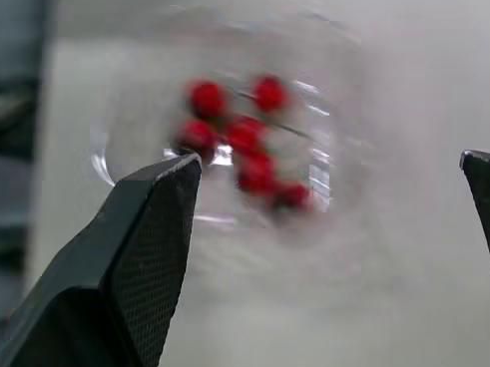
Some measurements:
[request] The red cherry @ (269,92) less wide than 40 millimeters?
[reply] Yep.
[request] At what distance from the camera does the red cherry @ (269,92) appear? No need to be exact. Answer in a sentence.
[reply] It's about 310 millimeters away.
